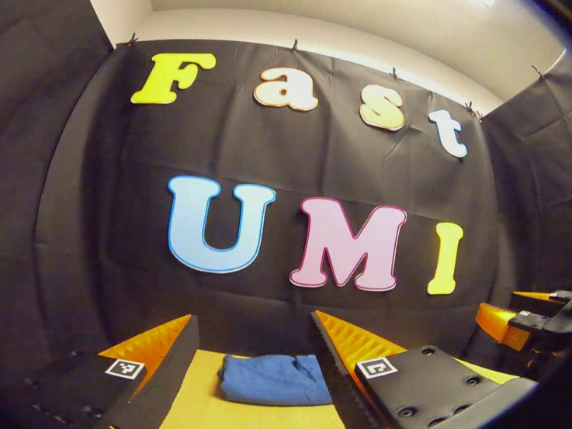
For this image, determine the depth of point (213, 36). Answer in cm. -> 88.7 cm
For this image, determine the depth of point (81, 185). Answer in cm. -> 61.9 cm
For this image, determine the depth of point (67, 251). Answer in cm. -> 56.5 cm
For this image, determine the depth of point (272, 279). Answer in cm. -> 71.2 cm
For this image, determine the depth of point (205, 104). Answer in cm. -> 71.5 cm
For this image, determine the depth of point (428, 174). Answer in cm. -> 79.6 cm
